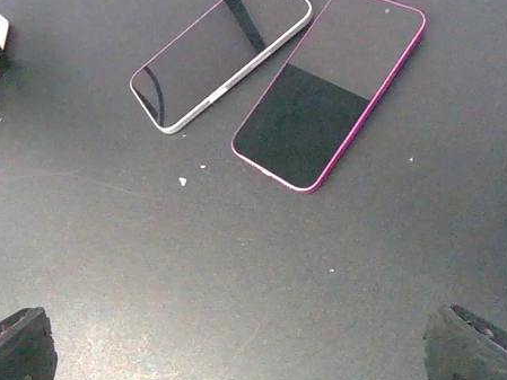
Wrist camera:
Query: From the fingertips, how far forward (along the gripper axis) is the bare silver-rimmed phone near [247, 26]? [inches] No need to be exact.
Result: about 11 in
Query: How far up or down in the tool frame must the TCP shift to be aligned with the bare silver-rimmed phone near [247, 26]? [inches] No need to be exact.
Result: up by 1 in
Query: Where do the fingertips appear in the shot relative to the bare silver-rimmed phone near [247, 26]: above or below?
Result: below
